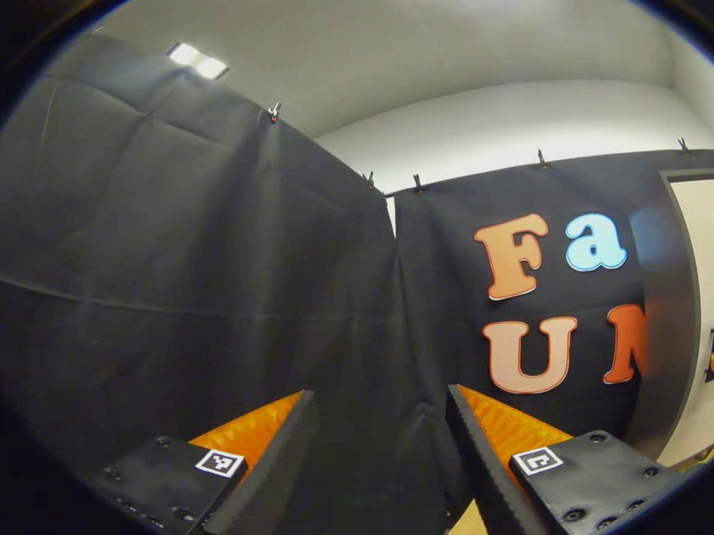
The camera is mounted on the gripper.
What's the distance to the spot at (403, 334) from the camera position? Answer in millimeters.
1014 millimetres.
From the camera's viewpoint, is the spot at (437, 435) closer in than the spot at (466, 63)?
Yes.
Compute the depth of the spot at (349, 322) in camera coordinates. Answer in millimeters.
801 millimetres.
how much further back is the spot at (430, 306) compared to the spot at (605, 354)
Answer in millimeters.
466 millimetres.
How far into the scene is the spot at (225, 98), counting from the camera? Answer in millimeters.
495 millimetres.
